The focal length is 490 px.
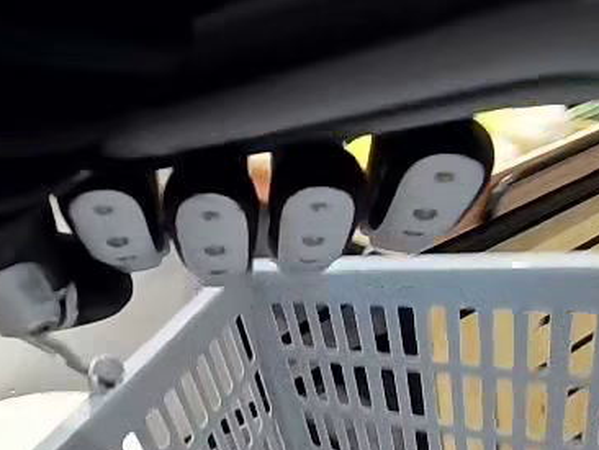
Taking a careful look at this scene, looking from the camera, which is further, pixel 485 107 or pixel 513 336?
pixel 513 336

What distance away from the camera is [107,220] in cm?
7.8

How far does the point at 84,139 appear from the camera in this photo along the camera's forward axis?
0.06 meters

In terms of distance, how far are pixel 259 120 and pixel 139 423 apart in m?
0.18

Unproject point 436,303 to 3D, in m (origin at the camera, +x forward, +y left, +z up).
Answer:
(0.239, -0.061, -0.037)

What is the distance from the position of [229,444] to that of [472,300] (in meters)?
0.16

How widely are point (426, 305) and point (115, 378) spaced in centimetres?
14.4

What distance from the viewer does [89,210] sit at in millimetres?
76

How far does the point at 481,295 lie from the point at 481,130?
7.27 inches

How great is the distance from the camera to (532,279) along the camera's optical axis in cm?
24.1

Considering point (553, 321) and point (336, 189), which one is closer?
point (336, 189)

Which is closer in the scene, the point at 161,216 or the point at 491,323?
the point at 161,216

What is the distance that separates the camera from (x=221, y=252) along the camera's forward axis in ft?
0.28

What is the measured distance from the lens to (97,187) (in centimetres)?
7.3

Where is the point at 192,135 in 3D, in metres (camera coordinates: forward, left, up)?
(0.065, 0.014, 0.012)

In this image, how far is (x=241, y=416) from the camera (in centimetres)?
30.5

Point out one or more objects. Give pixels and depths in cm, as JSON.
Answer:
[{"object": "grey handle", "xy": [552, 18], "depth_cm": 5.7}]

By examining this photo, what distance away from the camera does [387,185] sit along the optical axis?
8.2cm
